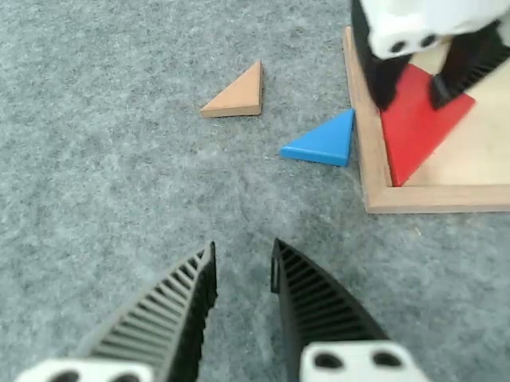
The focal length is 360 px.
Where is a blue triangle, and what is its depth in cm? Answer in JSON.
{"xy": [323, 143], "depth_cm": 18.7}
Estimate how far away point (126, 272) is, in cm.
17.5
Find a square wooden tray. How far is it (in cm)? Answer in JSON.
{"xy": [446, 200], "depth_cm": 16.9}
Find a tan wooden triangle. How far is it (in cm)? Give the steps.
Location: (240, 99)
Edges: (229, 85), (255, 115)
Apparent size = √((255 − 229)² + (115 − 85)²) = 40 px
Actual size ≈ 2.4 cm
Depth = focal length × actual size / apparent size = 360 × 2.4 / 40 = 21.6 cm
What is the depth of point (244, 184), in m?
0.191
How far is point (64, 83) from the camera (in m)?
0.234
